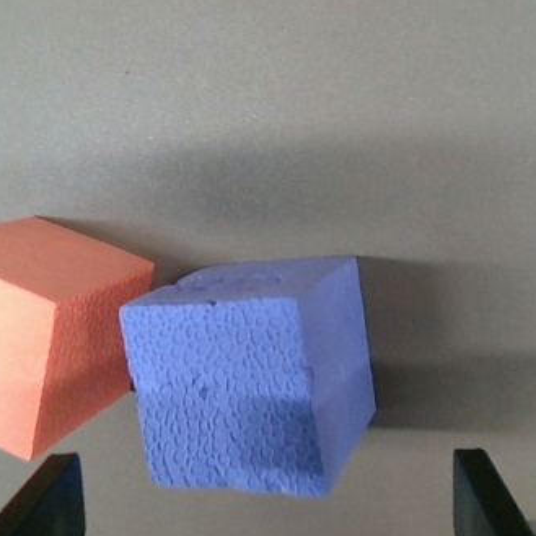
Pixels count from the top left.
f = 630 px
<question>A guess about which side of the purple block at (248, 354) the orange cube at (8, 338) is on turned out correct. Which side was guessed, left or right?
Options: left | right</question>
<answer>left</answer>
<question>Which side of the purple block at (248, 354), right or left, should a spoon go if it must sit between the purple block at (248, 354) and the orange cube at (8, 338) in the picture?
Options: left | right</question>
<answer>left</answer>
